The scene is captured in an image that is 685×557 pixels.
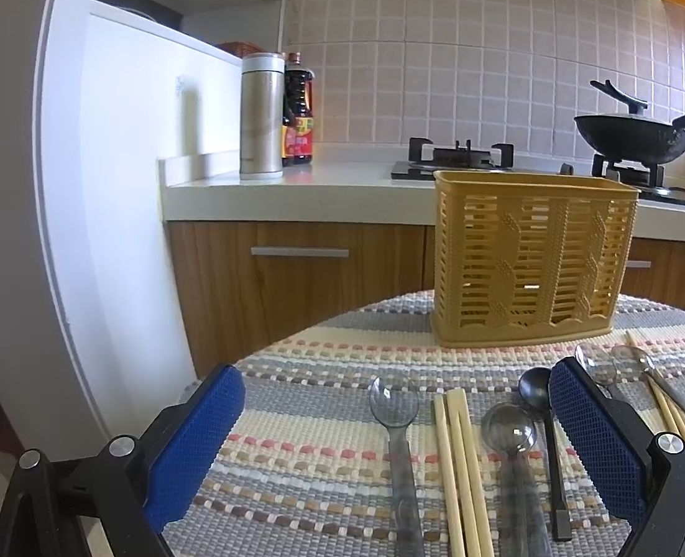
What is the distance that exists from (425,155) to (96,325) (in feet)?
2.24

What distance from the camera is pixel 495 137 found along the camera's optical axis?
95.2 centimetres

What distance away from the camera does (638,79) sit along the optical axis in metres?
0.79

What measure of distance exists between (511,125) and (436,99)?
0.23 metres

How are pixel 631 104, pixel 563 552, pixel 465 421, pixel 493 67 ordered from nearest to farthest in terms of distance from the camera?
1. pixel 563 552
2. pixel 465 421
3. pixel 631 104
4. pixel 493 67

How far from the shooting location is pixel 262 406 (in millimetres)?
262

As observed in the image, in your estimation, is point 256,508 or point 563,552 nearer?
point 563,552

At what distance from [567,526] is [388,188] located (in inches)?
16.33

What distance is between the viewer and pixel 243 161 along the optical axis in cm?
56.2

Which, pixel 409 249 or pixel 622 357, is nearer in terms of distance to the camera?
pixel 622 357

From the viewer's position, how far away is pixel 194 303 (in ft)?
1.94

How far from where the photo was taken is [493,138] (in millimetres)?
953

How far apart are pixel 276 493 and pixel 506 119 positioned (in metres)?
1.05

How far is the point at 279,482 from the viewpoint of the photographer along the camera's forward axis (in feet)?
0.65

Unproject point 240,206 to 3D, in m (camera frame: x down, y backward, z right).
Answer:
(-0.098, -0.510, -0.143)

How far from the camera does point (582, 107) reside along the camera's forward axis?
2.848 feet

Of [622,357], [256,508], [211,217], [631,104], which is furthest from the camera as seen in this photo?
[631,104]

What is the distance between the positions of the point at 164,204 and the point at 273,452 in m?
0.44

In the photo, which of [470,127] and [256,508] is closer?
[256,508]

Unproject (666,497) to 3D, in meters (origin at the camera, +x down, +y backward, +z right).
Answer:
(0.041, -0.041, 0.055)

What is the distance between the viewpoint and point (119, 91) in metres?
0.38

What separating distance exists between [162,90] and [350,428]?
524mm

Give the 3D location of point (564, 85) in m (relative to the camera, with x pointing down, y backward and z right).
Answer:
(-0.557, -0.858, 0.623)
